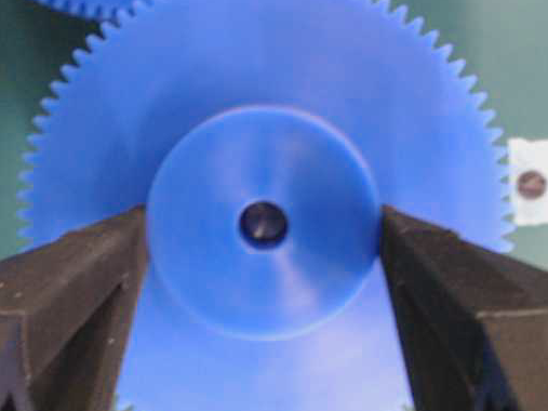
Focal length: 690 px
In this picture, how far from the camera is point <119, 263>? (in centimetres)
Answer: 14.9 centimetres
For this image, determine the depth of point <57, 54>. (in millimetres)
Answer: 236 millimetres
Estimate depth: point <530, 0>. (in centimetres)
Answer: 21.6 centimetres
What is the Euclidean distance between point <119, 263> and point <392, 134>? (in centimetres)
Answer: 6.9 centimetres
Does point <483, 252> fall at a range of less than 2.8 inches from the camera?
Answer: no
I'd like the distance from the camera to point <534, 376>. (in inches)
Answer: 3.5 inches
